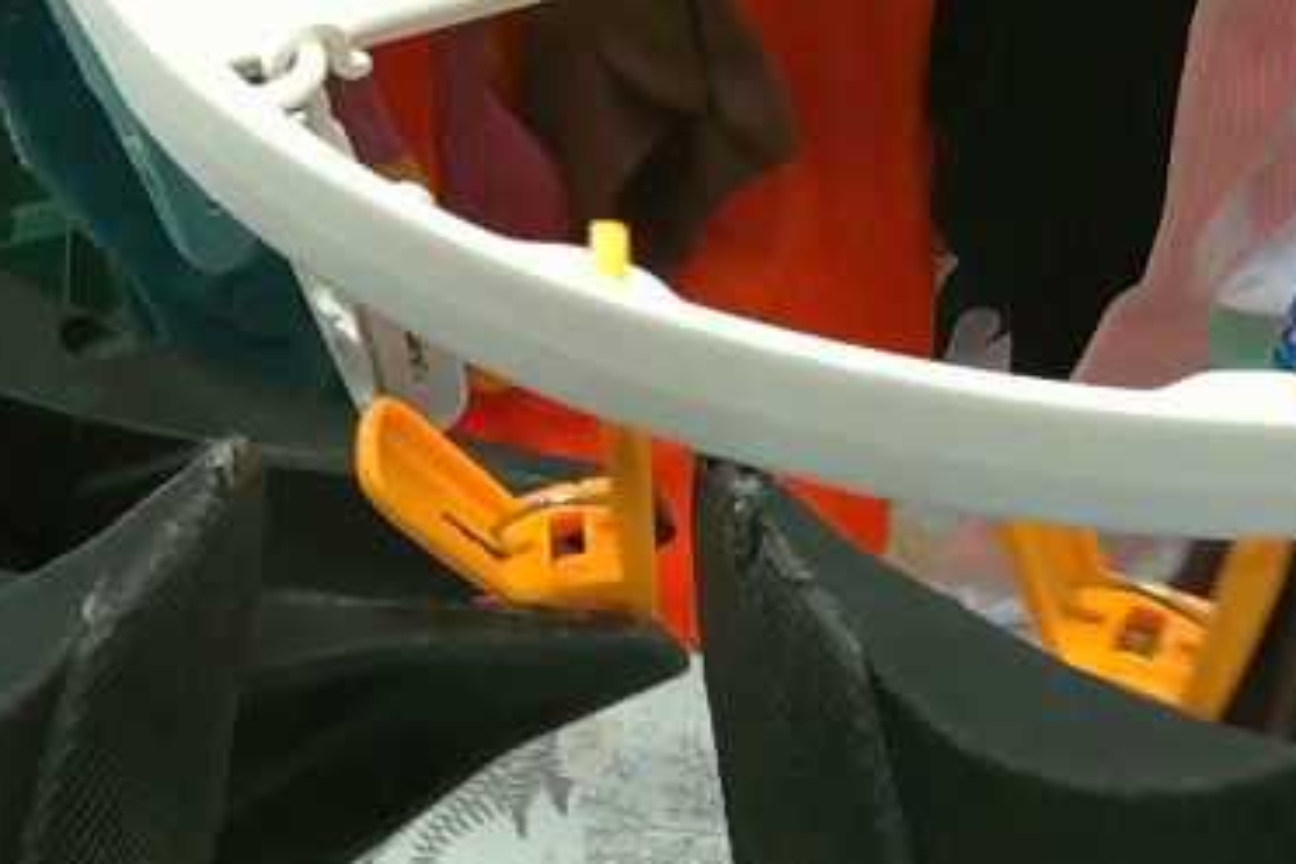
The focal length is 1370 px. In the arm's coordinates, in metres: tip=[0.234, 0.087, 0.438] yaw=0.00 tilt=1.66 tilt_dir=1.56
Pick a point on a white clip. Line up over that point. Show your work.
White clip: pixel (381, 360)
Going straight down, the gripper lands at: (472, 467)
Gap right in the image: about -0.017 m
Gap up in the image: about 0.037 m
Image right, in the arm's axes = (cos(yaw), sin(yaw)) = (cos(0.00), sin(0.00)) = (1.000, 0.000)
Image up, in the arm's axes = (-sin(yaw), cos(yaw)) = (0.000, 1.000)
Move = gap right * image right + gap up * image up = -0.017 * (1.000, 0.000) + 0.037 * (0.000, 1.000) = (-0.017, 0.037) m
Target = tip + move = (0.234, 0.087) + (-0.017, 0.037) = (0.217, 0.124) m
Length of the move = sqrt((-0.017)^2 + 0.037^2) = 0.041 m
Lined up to begin with (within 0.02 m)? 0.041 >= 0.02, so no
